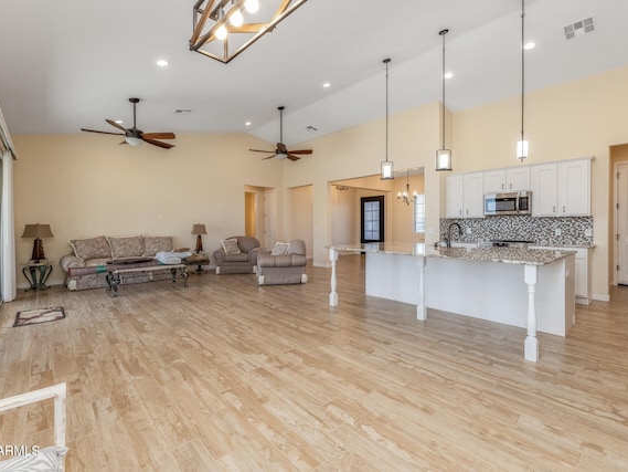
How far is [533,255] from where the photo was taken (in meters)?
3.13

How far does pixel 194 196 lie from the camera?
832 cm

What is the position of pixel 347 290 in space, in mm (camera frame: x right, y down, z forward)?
(584, 952, 5784)

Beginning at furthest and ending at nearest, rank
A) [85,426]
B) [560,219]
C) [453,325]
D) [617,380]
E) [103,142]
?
[103,142]
[560,219]
[453,325]
[617,380]
[85,426]

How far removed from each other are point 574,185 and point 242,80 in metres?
5.35

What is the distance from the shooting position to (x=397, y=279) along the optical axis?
4861mm

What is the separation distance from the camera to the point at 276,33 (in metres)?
3.88

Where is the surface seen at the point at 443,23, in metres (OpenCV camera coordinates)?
(1.58, -2.59, 4.01)

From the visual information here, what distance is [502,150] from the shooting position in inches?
231

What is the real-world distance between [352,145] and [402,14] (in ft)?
13.3

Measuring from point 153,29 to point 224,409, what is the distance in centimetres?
378

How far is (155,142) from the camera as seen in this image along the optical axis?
6040 mm

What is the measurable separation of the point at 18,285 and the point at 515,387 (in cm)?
804

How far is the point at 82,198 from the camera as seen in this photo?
6961 millimetres

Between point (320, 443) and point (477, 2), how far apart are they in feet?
14.8

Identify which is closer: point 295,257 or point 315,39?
point 315,39

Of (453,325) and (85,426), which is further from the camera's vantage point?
(453,325)

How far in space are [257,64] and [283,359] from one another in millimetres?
3949

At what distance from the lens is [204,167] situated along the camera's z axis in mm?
8403

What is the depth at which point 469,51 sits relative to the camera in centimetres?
466

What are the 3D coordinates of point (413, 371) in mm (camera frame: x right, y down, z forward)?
(803, 1096, 2651)

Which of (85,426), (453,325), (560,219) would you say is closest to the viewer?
(85,426)

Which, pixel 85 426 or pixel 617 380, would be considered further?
pixel 617 380
